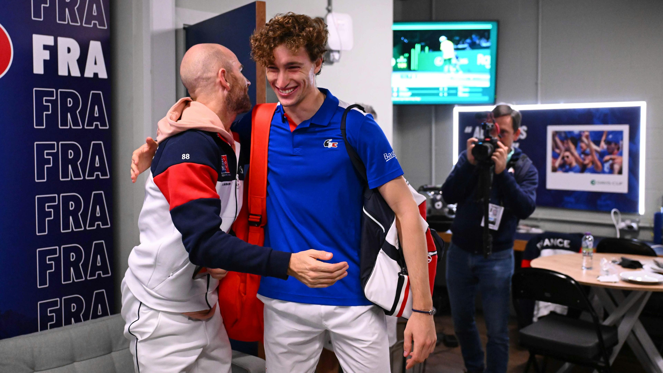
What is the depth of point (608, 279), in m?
3.068
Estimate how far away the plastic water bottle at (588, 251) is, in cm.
341.2
